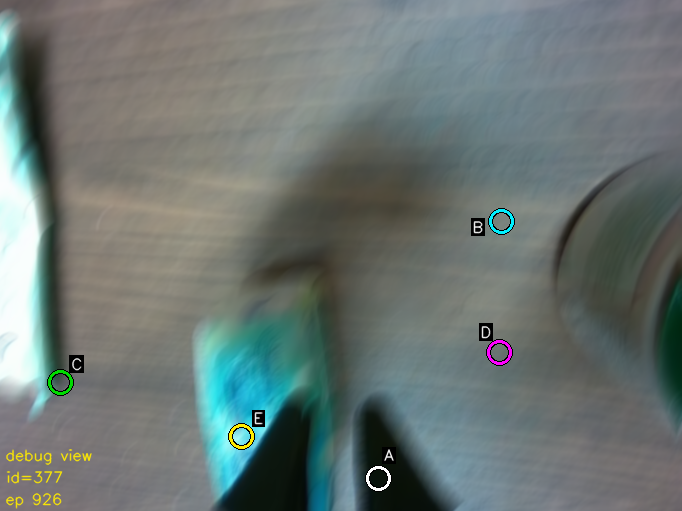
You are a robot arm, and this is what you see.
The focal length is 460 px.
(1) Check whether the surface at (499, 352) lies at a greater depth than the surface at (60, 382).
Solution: no
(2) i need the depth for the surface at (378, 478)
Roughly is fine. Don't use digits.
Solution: six centimetres
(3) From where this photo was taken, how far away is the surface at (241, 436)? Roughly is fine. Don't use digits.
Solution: eleven centimetres
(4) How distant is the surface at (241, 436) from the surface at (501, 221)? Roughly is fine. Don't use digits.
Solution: ten centimetres
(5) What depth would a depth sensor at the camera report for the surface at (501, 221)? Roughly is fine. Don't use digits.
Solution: fifteen centimetres
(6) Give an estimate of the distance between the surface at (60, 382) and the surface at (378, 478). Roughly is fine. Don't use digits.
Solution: sixteen centimetres
